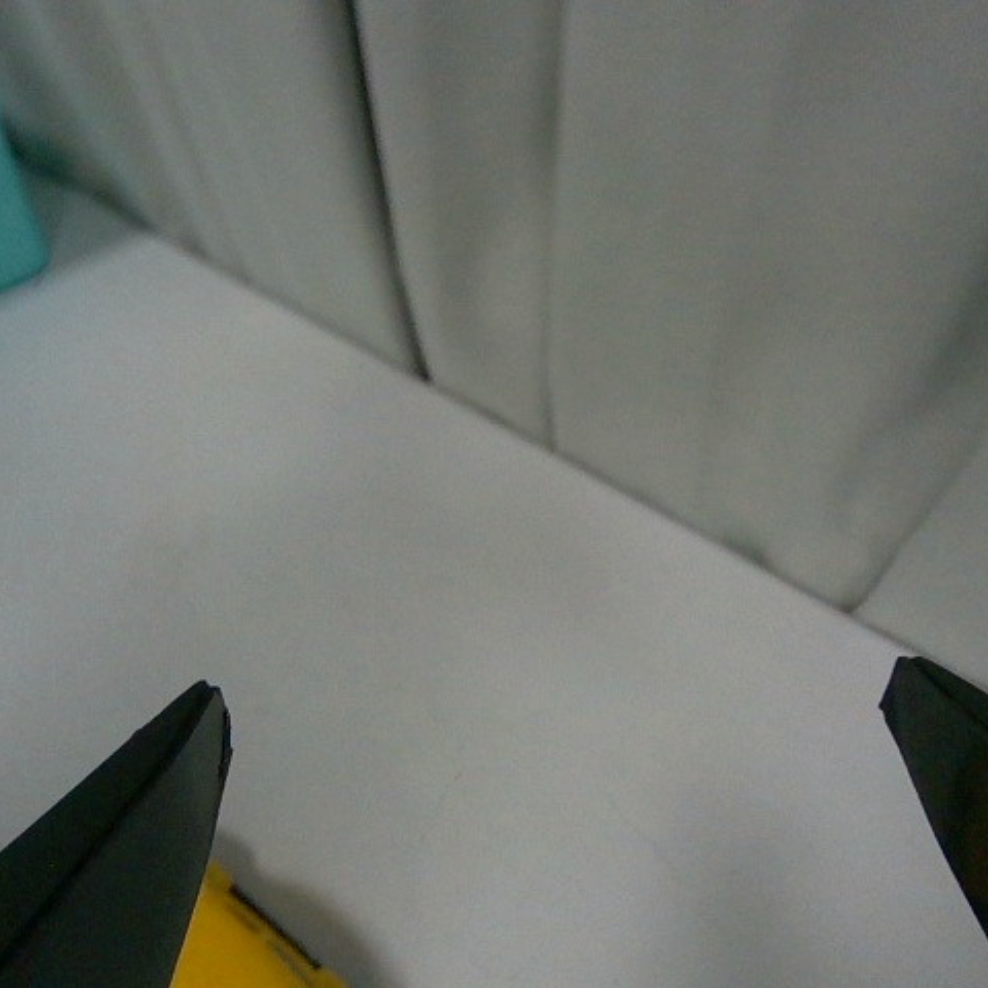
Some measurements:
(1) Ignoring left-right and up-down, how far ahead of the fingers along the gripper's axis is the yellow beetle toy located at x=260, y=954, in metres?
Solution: 0.072 m ahead.
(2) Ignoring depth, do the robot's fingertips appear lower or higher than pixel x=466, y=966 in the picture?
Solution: The robot's fingertips are higher in the picture.
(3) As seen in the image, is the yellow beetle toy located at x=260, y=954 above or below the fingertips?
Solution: In the image, the yellow beetle toy located at x=260, y=954 is below the fingertips.
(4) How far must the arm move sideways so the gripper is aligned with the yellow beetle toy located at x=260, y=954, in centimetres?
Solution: About 6.9 cm left.
